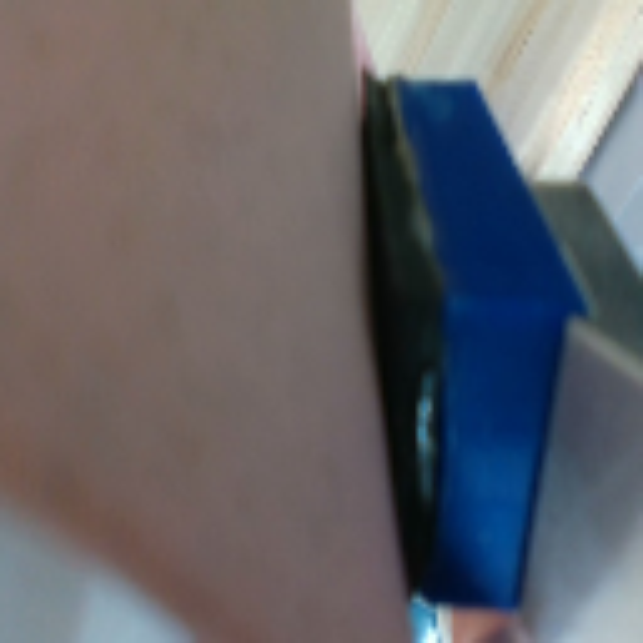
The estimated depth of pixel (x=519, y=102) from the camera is 68 cm.
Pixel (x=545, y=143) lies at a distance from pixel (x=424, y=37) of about 17 cm.
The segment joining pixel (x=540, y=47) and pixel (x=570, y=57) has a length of 4 cm.
